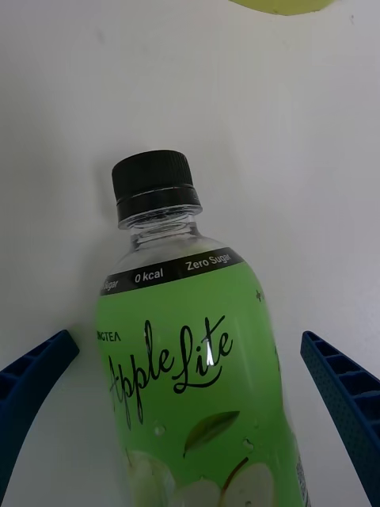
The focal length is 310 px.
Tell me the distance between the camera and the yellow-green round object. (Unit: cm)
17.5 centimeters

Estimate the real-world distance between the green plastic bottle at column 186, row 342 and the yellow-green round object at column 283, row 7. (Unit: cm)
19.5 centimeters

